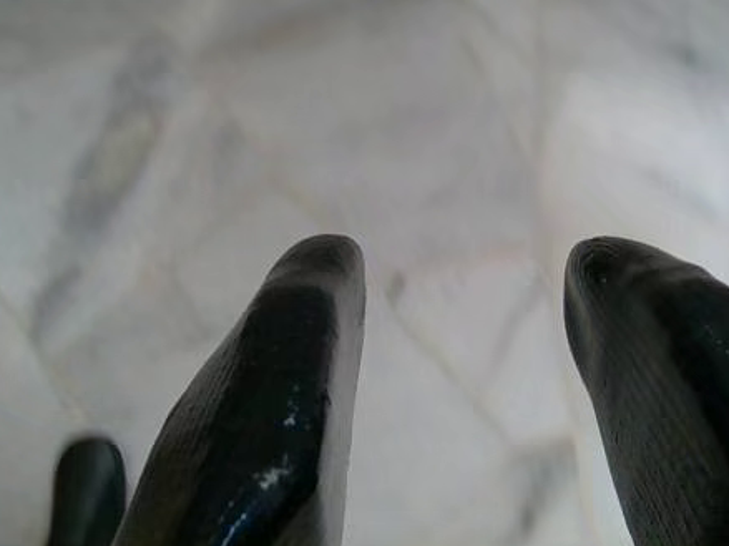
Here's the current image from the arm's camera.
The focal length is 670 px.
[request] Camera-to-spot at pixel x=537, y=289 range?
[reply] That's 70.1 centimetres.
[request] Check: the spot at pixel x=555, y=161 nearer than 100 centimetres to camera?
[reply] Yep
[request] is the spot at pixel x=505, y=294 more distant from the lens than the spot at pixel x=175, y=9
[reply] Nope
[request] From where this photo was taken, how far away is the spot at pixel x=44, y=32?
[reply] Depth: 85.2 centimetres.
